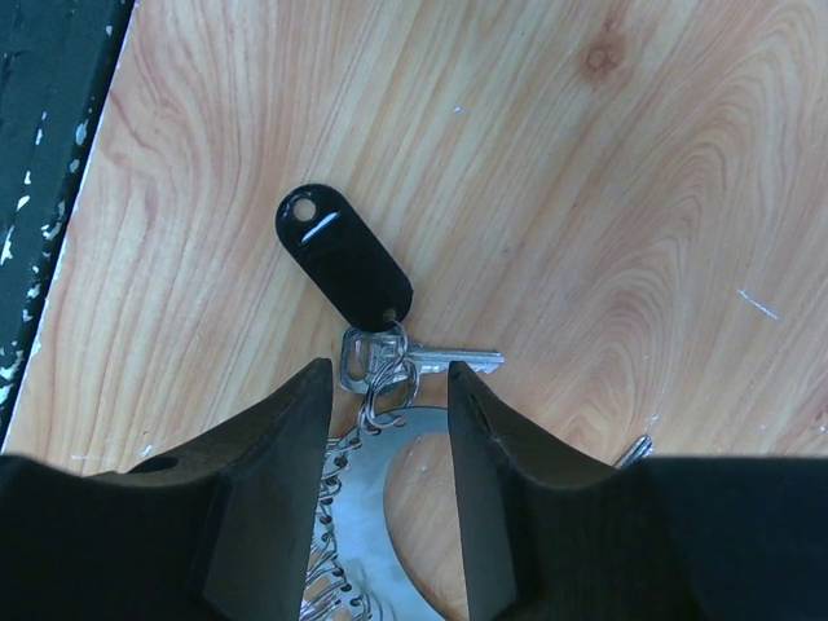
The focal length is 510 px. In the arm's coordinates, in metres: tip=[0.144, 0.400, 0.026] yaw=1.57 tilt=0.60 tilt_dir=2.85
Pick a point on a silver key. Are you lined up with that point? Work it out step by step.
Silver key: pixel (366, 349)
Going straight down, the gripper lands at: (383, 361)
Offset right in the picture ~ -0.005 m
Offset up in the picture ~ 0.003 m
Picture right, in the arm's axes = (cos(yaw), sin(yaw)) = (cos(1.57), sin(1.57)) = (0.001, 1.000)
Picture up, in the arm's axes = (-sin(yaw), cos(yaw)) = (-1.000, 0.001)
Move = offset right * picture right + offset up * picture up = -0.005 * (0.001, 1.000) + 0.003 * (-1.000, 0.001) = (-0.003, -0.005) m
Target = tip + move = (0.144, 0.400) + (-0.003, -0.005) = (0.141, 0.395) m
Length of the move = sqrt((-0.003)**2 + (-0.005)**2) = 0.006 m
Lined up (within 0.02 m)? 0.006 < 0.02, so yes
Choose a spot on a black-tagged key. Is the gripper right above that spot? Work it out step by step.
Black-tagged key: pixel (320, 229)
Going straight down, the gripper lands at: (383, 361)
Offset right in the picture ~ -0.017 m
Offset up in the picture ~ 0.041 m
Picture right, in the arm's axes = (cos(yaw), sin(yaw)) = (cos(1.57), sin(1.57)) = (0.001, 1.000)
Picture up, in the arm's axes = (-sin(yaw), cos(yaw)) = (-1.000, 0.001)
Move = offset right * picture right + offset up * picture up = -0.017 * (0.001, 1.000) + 0.041 * (-1.000, 0.001) = (-0.041, -0.017) m
Target = tip + move = (0.144, 0.400) + (-0.041, -0.017) = (0.103, 0.383) m
Length of the move = sqrt((-0.041)**2 + (-0.017)**2) = 0.044 m
Lined up (within 0.02 m)? 0.044 >= 0.02, so no
